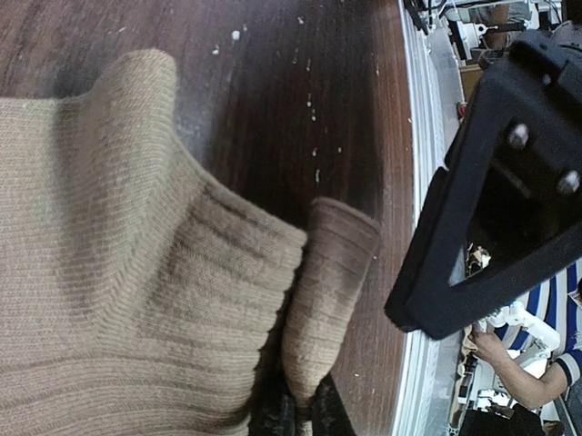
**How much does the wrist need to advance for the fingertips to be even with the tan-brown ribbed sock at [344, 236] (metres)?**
0.017 m.

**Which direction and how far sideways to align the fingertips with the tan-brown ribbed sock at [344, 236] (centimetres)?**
Right by 1.2 cm.

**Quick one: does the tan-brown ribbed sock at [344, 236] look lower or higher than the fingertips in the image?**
Higher.

